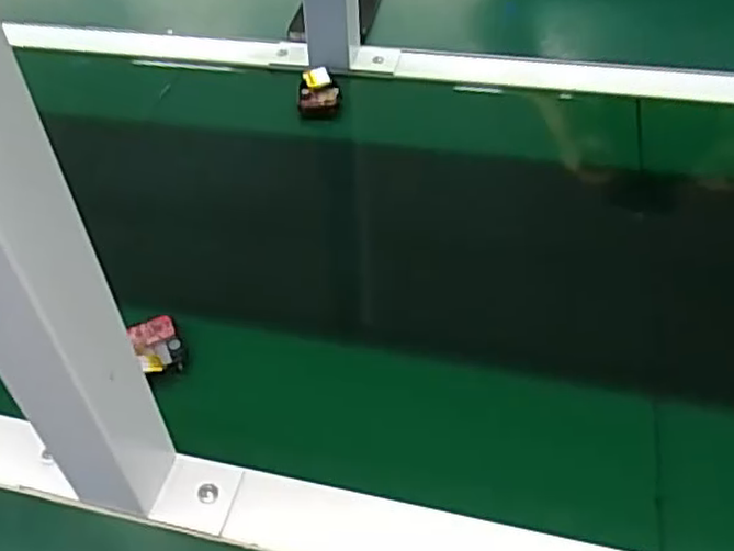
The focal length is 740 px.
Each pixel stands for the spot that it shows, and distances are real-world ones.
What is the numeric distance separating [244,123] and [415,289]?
0.404 meters

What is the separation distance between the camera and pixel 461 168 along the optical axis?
1036 millimetres

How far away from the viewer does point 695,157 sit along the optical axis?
3.933ft

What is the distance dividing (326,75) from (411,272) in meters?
0.420

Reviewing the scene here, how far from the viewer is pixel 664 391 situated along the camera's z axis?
1.322m

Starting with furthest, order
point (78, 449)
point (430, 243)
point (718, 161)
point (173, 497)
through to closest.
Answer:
point (718, 161)
point (430, 243)
point (173, 497)
point (78, 449)

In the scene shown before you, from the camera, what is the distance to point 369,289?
0.949 m

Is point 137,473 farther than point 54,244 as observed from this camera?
Yes

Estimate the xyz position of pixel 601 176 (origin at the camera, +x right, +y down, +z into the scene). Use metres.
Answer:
(0.365, -0.155, 1.176)

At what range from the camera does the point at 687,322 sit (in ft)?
4.323

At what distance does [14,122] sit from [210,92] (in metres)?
0.462

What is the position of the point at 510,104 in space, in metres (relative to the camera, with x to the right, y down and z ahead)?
(0.226, -0.270, 1.181)

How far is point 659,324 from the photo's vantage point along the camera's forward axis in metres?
1.326

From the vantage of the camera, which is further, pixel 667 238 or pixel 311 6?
pixel 667 238

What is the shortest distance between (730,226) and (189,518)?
113.1 cm

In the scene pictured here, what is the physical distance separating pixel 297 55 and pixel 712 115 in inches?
29.47

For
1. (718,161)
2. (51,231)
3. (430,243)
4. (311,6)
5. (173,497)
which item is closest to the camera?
(51,231)

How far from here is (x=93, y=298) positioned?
0.963 ft

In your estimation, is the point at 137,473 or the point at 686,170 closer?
the point at 137,473

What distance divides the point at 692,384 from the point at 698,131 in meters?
0.447

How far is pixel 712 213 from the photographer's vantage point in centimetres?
127.0

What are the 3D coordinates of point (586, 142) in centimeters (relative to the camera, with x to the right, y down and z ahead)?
(34.4, -21.0, 118.6)

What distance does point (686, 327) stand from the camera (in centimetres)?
131.9
